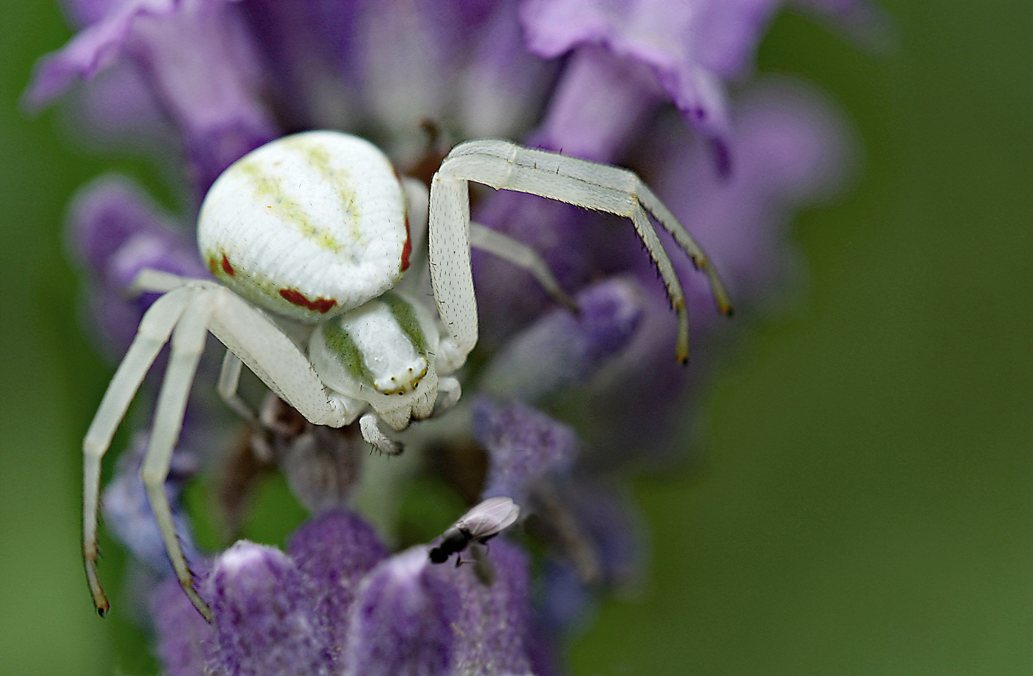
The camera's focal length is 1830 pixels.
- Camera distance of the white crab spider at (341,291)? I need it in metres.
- About 0.057 m from the camera.
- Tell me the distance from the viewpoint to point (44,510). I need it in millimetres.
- It's about 69 mm away.
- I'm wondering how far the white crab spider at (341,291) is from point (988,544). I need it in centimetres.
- About 3.0 cm apart.
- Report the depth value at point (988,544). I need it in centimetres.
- Maybe 7.2 cm.
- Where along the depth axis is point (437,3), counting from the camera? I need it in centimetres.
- About 6.3 cm.
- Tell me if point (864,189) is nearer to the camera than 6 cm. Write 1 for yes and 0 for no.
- 0
